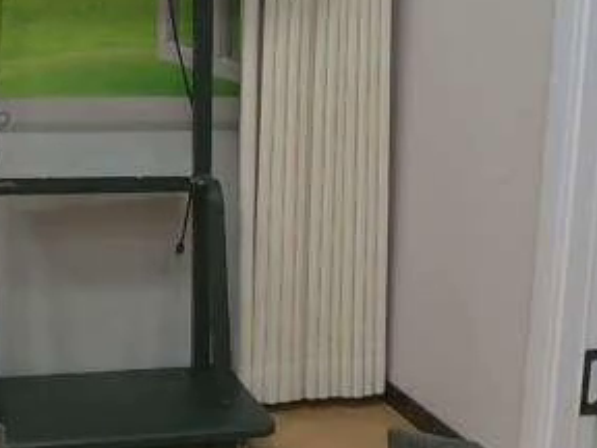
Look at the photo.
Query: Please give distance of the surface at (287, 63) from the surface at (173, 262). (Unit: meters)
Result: 0.569 m
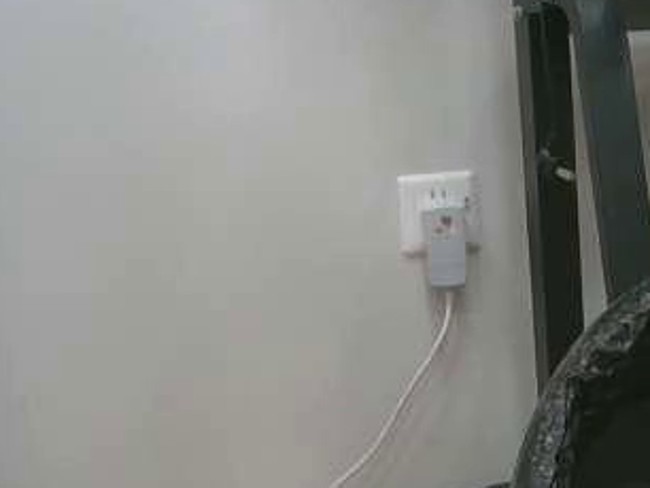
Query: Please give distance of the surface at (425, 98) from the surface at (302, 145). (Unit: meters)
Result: 0.139 m
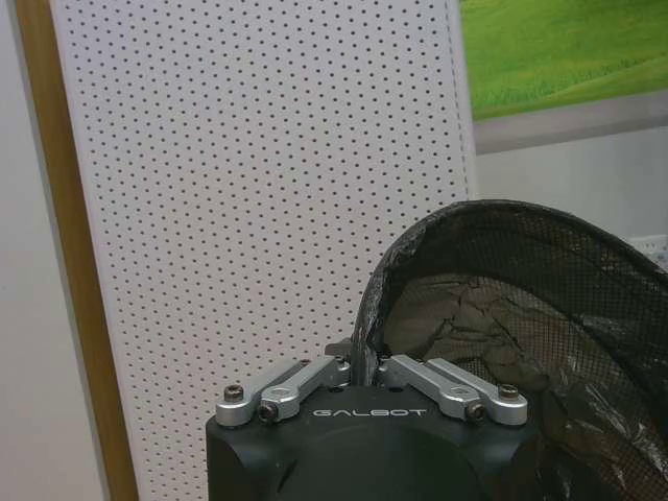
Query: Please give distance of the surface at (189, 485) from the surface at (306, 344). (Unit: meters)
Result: 0.273 m
